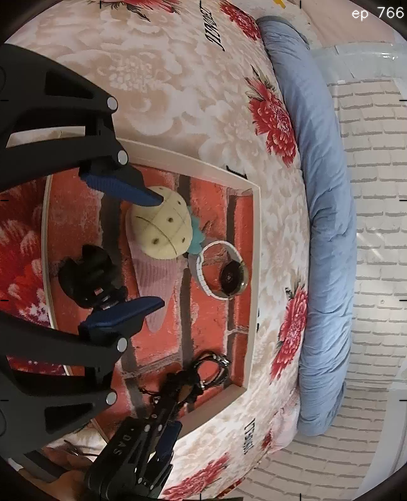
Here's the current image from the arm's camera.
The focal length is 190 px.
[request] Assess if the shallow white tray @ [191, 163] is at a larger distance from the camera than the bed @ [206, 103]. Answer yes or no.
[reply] no
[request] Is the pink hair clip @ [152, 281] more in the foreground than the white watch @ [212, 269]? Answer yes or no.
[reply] yes
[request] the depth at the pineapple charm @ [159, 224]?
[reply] Roughly 13.3cm from the viewpoint.
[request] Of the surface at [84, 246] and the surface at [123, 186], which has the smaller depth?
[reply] It's the surface at [123, 186].
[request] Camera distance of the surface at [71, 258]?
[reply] Its depth is about 12.2cm.
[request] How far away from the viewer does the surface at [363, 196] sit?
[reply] Roughly 68.7cm from the viewpoint.
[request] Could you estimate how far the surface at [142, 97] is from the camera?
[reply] The surface at [142, 97] sits about 15.0cm away.
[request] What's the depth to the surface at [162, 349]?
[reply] Roughly 18.5cm from the viewpoint.
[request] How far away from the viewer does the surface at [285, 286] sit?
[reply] About 41.4cm from the camera.
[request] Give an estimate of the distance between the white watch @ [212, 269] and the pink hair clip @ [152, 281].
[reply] 9.6cm or so.
